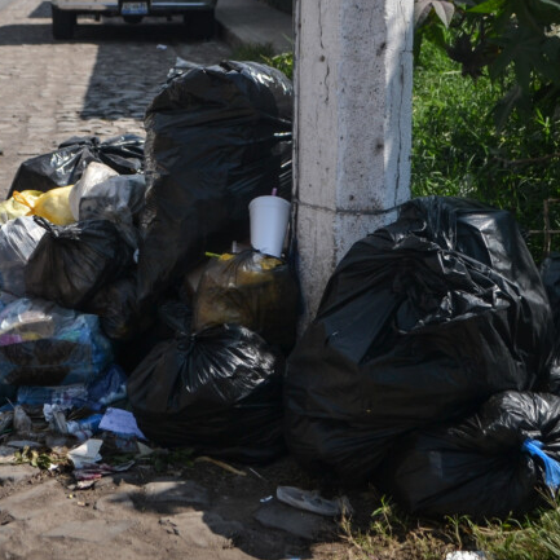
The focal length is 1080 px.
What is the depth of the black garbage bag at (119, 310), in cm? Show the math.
Edge pixels: (106, 284), (139, 334)
Actual size ~ 19.7 cm
Apparent size = sqrt((139 - 106)**2 + (334 - 284)**2) = 60 px
Distance = focal length * actual size / apparent size = 1080 * 19.7 / 60 = 354.6 cm
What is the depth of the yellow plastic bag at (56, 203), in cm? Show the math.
Edge pixels: (31, 211), (73, 212)
Actual size ~ 17.0 cm
Apparent size = sqrt((73 - 31)**2 + (212 - 211)**2) = 42 px
Distance = focal length * actual size / apparent size = 1080 * 17.0 / 42 = 437.1 cm
